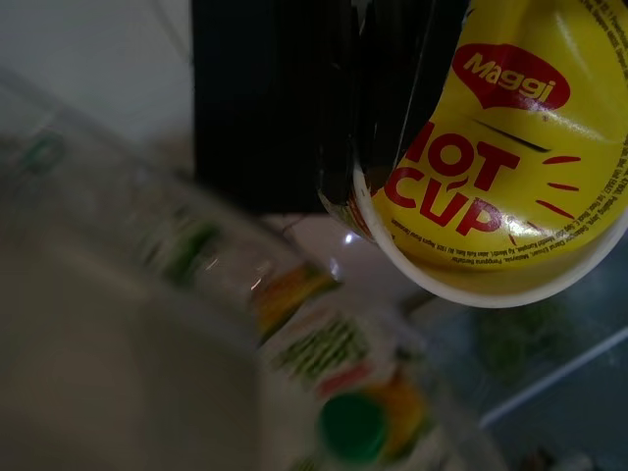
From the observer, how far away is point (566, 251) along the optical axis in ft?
0.371

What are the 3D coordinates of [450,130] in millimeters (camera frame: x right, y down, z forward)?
(39, -33, 113)

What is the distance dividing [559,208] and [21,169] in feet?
1.141

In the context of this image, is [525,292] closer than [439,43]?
No

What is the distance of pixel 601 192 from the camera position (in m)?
0.109

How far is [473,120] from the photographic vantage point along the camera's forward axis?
112mm

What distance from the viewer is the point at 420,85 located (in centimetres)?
6.8

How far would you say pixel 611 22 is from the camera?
9.8 centimetres

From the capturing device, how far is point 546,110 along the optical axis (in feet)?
0.349

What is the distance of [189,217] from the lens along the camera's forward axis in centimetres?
29.8

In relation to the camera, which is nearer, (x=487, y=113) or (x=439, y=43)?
(x=439, y=43)

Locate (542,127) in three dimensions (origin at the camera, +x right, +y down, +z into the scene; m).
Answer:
(0.064, -0.033, 0.108)

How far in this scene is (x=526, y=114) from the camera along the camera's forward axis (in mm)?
108

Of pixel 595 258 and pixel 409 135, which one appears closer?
pixel 409 135

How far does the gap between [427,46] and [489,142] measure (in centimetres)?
5.9

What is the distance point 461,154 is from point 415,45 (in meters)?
0.059

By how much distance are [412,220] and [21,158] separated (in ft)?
1.017

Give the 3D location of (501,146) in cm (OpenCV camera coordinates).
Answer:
(5.4, -2.8, 11.1)

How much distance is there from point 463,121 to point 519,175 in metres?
0.023

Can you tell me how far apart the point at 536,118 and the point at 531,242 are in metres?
0.036

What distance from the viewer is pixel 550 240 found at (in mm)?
114
